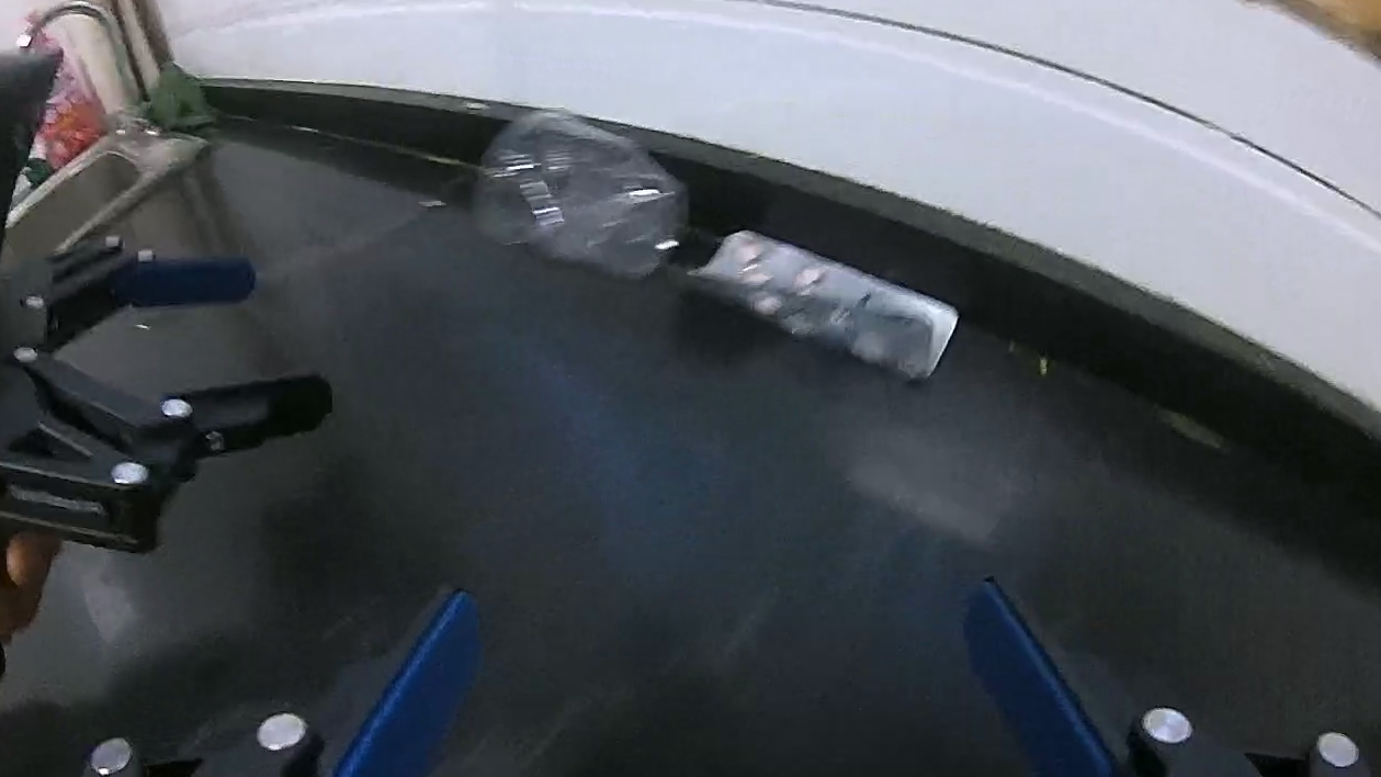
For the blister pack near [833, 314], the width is 32 mm.
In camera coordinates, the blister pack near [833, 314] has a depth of 242 mm.
